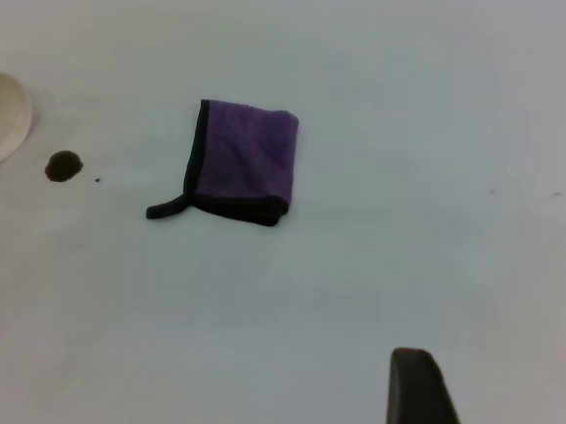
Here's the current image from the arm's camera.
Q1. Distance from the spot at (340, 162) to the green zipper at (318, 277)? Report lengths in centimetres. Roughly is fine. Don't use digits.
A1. can't see any green zipper

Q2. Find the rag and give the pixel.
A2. (243, 161)

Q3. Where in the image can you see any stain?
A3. (63, 166)

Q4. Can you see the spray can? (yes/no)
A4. no

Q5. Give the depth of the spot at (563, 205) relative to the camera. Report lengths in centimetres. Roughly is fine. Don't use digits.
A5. fifty-five centimetres

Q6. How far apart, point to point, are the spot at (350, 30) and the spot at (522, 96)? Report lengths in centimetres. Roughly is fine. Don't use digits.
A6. nineteen centimetres

